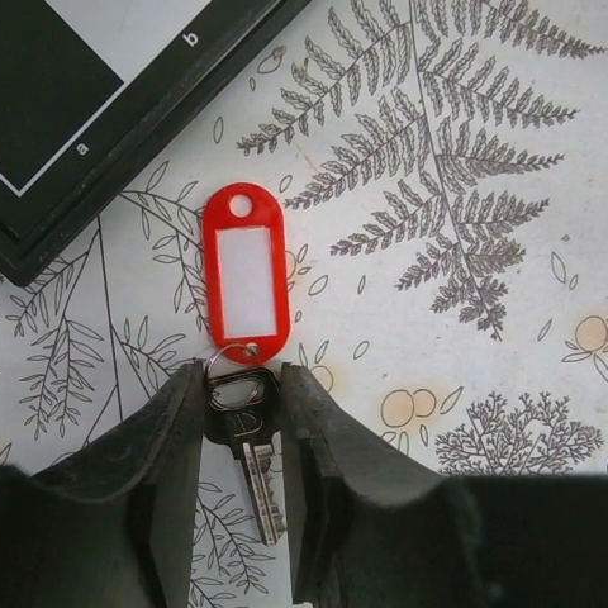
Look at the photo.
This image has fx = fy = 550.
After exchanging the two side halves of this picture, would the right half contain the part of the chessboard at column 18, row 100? yes
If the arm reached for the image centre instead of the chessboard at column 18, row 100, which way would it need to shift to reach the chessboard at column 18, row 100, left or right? left
